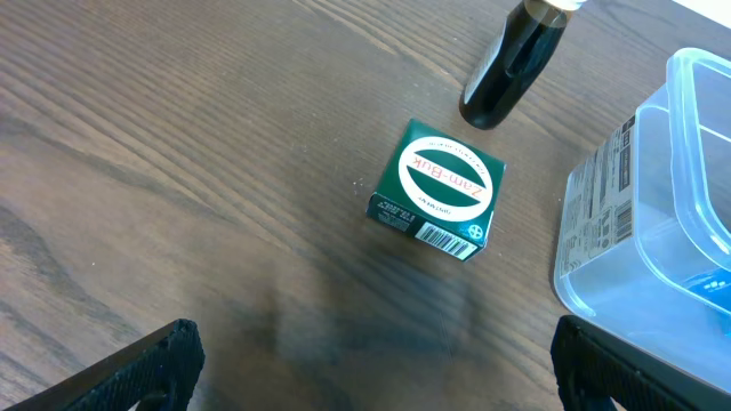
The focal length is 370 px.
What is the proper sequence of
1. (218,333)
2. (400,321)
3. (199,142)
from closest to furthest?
(218,333) → (400,321) → (199,142)

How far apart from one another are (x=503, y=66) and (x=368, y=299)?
0.160m

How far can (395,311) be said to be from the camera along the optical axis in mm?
191

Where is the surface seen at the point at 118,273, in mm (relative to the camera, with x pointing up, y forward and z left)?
(-31, 170, 116)

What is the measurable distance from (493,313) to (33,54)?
0.303 metres

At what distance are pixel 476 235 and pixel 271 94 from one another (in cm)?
15.6

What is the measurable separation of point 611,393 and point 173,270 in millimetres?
175

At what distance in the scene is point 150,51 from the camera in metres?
0.235

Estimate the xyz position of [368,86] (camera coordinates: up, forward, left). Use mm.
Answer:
(86, 264, 0)

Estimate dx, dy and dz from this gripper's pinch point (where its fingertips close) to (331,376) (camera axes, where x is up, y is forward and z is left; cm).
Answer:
(-4.4, 7.5, 1.6)

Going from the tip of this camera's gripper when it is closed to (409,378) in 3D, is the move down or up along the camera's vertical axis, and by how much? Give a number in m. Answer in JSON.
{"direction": "down", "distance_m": 0.049}

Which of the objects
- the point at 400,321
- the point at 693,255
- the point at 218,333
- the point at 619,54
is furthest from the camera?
the point at 619,54

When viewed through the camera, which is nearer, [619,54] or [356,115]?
[356,115]

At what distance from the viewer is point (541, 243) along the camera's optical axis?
0.232 meters

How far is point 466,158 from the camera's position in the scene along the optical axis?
0.714 ft

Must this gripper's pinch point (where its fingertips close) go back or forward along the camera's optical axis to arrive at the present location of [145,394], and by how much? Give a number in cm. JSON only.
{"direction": "back", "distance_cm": 2.1}

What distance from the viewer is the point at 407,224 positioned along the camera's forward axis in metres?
0.203

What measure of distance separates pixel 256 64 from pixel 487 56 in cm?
15.4

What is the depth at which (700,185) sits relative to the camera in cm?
14.2

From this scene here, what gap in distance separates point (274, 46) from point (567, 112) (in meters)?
0.235

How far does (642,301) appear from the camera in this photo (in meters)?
0.174

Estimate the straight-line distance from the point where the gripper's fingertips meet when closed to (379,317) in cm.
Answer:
9.5

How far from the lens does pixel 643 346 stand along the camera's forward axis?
8.15 inches

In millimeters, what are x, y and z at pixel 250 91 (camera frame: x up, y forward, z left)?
(74, 237, 75)

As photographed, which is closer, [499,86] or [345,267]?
[345,267]

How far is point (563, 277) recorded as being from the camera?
209mm

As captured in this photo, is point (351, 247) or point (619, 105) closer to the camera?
point (351, 247)
